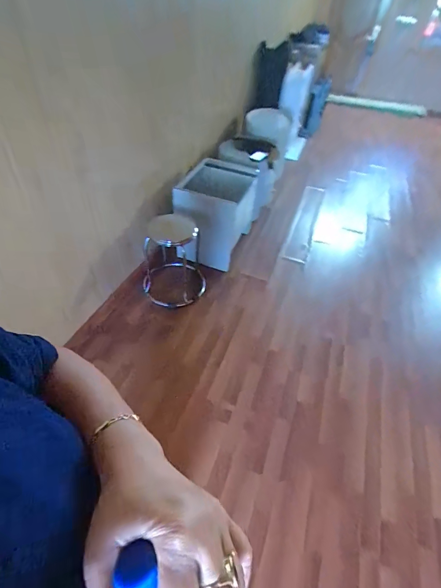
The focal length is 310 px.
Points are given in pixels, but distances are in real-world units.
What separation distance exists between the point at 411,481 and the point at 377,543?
282mm

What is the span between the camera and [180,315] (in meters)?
1.786

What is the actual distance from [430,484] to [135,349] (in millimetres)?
1459

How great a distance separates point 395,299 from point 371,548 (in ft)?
4.453

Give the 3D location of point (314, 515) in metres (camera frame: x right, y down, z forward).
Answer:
(0.369, 0.869, 1.201)

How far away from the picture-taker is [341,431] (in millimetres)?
1338

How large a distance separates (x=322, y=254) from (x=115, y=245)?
140.1cm

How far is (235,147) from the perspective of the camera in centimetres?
247.6

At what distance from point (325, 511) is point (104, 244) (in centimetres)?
165.3

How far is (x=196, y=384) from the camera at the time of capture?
4.859ft

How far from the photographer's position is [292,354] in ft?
5.039

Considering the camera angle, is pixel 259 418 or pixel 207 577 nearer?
pixel 207 577

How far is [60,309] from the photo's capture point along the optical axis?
1151mm

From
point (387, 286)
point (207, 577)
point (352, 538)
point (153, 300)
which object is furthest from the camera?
point (387, 286)

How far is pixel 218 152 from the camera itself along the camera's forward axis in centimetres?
212.7

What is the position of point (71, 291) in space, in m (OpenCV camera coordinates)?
(-0.582, -0.009, 1.196)

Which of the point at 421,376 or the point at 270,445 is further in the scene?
the point at 421,376

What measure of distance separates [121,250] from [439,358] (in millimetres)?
1908

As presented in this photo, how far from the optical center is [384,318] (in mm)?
1948

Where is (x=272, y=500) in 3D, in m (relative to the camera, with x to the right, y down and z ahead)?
(0.209, 0.828, 1.228)

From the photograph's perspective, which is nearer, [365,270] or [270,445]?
[270,445]

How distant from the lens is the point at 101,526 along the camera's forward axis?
186 mm

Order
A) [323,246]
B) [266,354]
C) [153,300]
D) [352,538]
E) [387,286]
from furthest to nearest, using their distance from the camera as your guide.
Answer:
1. [323,246]
2. [387,286]
3. [153,300]
4. [266,354]
5. [352,538]
